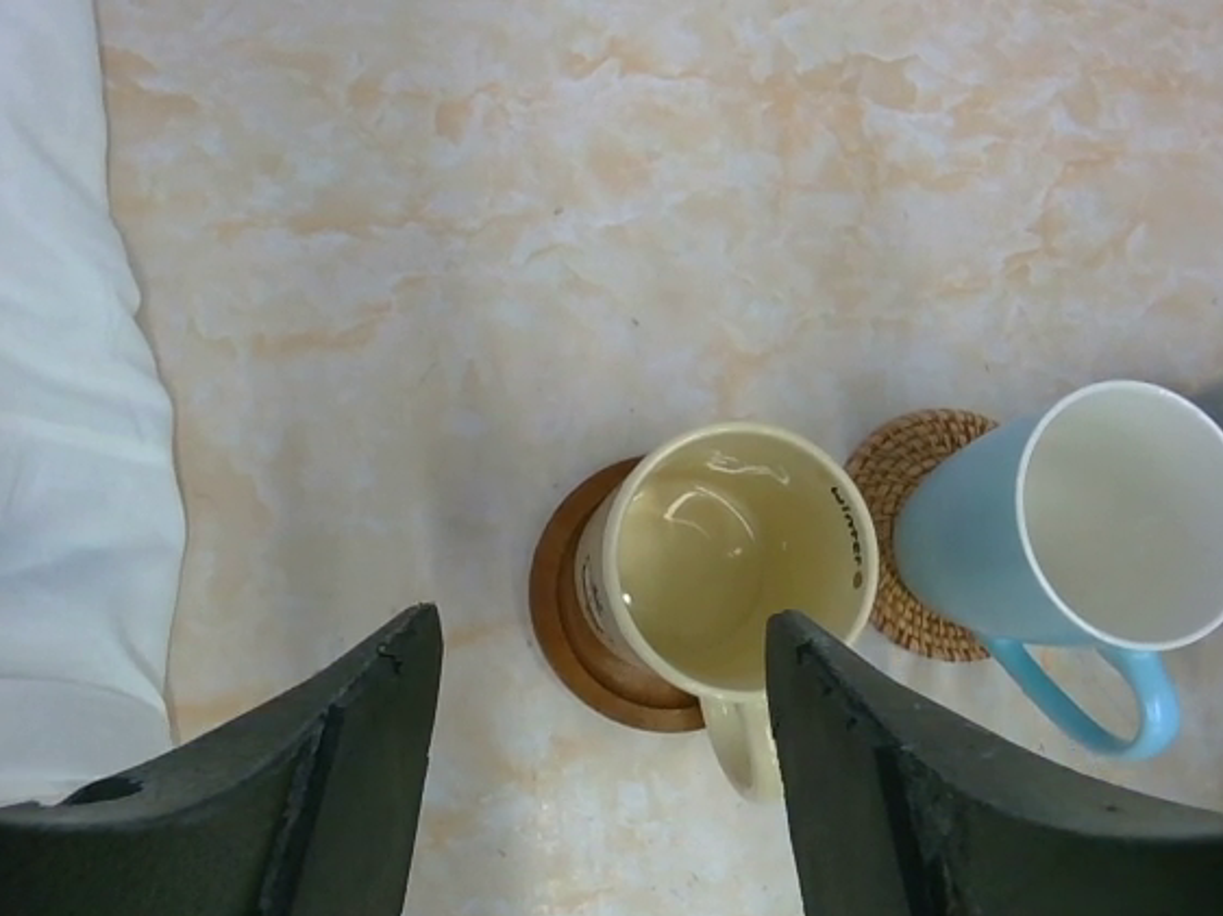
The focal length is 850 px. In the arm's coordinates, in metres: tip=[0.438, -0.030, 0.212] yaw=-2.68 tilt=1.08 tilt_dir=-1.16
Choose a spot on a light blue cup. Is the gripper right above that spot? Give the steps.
Light blue cup: pixel (1097, 523)
Spot straight below the gripper: (560, 671)
Error right in the picture: about 0.194 m
Error up in the picture: about 0.053 m
Picture right, in the arm's axes = (cos(yaw), sin(yaw)) = (cos(-2.68), sin(-2.68)) = (-0.895, -0.445)
Picture up, in the arm's axes = (-sin(yaw), cos(yaw)) = (0.445, -0.895)
Move = error right * picture right + error up * picture up = 0.194 * (-0.895, -0.445) + 0.053 * (0.445, -0.895) = (-0.150, -0.134) m
Goal = tip + move = (0.438, -0.030) + (-0.150, -0.134) = (0.288, -0.164) m
Length of the move = sqrt((-0.150)^2 + (-0.134)^2) = 0.201 m
Lined up (within 0.02 m)? 0.201 >= 0.02, so no
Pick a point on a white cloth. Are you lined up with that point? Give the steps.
White cloth: pixel (38, 527)
Spot straight below the gripper: (560, 671)
Error right in the picture: about -0.187 m
Error up in the picture: about 0.047 m
Picture right, in the arm's axes = (cos(yaw), sin(yaw)) = (cos(-2.68), sin(-2.68)) = (-0.895, -0.445)
Picture up, in the arm's axes = (-sin(yaw), cos(yaw)) = (0.445, -0.895)
Move = error right * picture right + error up * picture up = -0.187 * (-0.895, -0.445) + 0.047 * (0.445, -0.895) = (0.188, 0.041) m
Goal = tip + move = (0.438, -0.030) + (0.188, 0.041) = (0.626, 0.011) m
Length of the move = sqrt(0.188^2 + 0.041^2) = 0.192 m
Lined up (within 0.02 m)? 0.192 >= 0.02, so no
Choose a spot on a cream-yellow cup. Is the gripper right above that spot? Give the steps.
Cream-yellow cup: pixel (740, 523)
Spot straight below the gripper: (560, 671)
Error right in the picture: about 0.070 m
Error up in the picture: about 0.058 m
Picture right, in the arm's axes = (cos(yaw), sin(yaw)) = (cos(-2.68), sin(-2.68)) = (-0.895, -0.445)
Picture up, in the arm's axes = (-sin(yaw), cos(yaw)) = (0.445, -0.895)
Move = error right * picture right + error up * picture up = 0.070 * (-0.895, -0.445) + 0.058 * (0.445, -0.895) = (-0.037, -0.083) m
Goal = tip + move = (0.438, -0.030) + (-0.037, -0.083) = (0.401, -0.113) m
Length of the move = sqrt((-0.037)^2 + (-0.083)^2) = 0.091 m
Lined up (within 0.02 m)? 0.091 >= 0.02, so no
